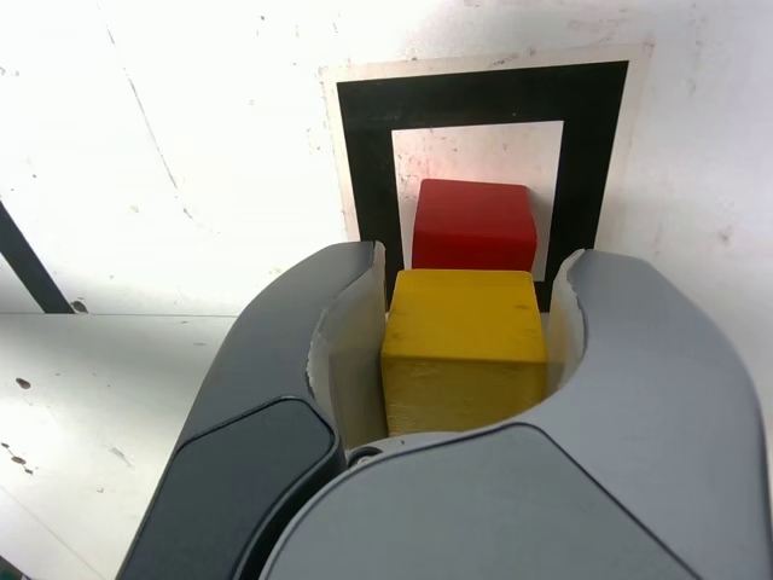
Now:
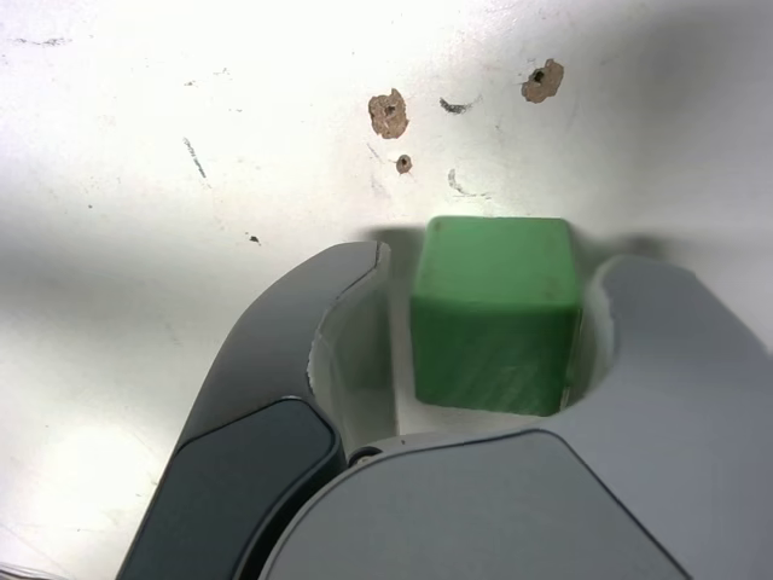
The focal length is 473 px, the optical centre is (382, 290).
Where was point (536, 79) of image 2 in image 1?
hidden
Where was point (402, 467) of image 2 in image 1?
on the gripper
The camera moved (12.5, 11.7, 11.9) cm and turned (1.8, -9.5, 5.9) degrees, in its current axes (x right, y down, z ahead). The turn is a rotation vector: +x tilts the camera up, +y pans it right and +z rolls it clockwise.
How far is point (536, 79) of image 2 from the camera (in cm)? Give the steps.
Same point in image 1: hidden, so can't triangulate
Depth by eye ≈ 11.5 cm
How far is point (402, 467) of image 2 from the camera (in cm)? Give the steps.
Same point in image 1: it moves with the camera, so can't triangulate
Depth by eye ≈ 5.9 cm
